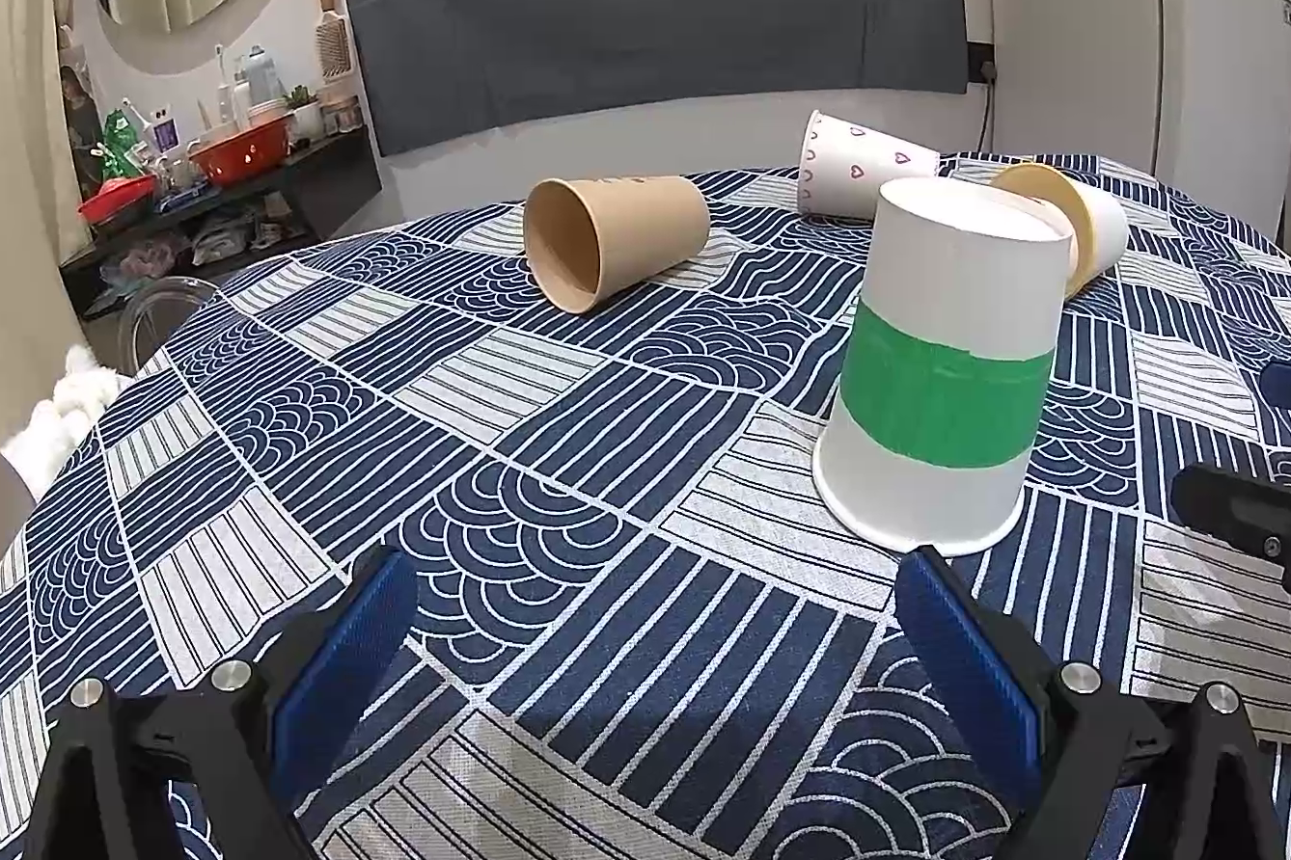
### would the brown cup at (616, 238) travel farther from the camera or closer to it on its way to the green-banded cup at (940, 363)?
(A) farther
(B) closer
B

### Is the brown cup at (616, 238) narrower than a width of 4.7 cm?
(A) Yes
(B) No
B

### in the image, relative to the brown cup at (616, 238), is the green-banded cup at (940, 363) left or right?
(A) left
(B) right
B

